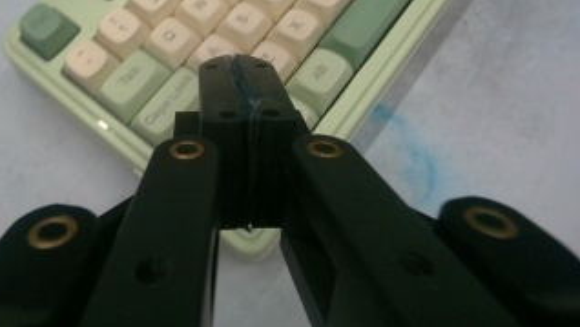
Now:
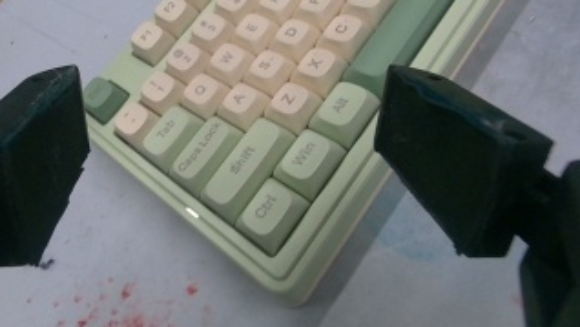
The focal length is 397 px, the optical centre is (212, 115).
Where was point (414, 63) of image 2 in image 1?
[387, 38]
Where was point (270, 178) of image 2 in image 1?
hidden
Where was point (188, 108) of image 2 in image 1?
[154, 55]
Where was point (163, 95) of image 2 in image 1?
[125, 37]
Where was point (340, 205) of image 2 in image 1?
hidden
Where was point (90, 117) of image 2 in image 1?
[30, 51]
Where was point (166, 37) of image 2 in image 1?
out of view
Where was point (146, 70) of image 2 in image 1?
[101, 3]
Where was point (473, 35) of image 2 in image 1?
[435, 19]
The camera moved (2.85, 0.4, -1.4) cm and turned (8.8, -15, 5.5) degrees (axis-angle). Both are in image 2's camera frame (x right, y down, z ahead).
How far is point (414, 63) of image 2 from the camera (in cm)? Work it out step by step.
Same point in image 1: (387, 38)
Lens distortion: small
Without the rotation = (387, 38) rotated by (-8.8, 15, -5.5) degrees = (518, 68)
Shift in x = 518 - 414 = 104 px
Pixels from centre = 518 - 212 = 306 px
Depth = (focal length * move right - pixels from centre * move ahead) / shift = (397 * 2.85 - 306 * (-1.4)) / 104 = (1131.45 - (-428.4)) / 104 = 1559.85 / 104 = 15.0 cm
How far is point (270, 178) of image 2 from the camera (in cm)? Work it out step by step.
Same point in image 1: hidden, so can't triangulate
Estimated depth ≈ 15.0 cm
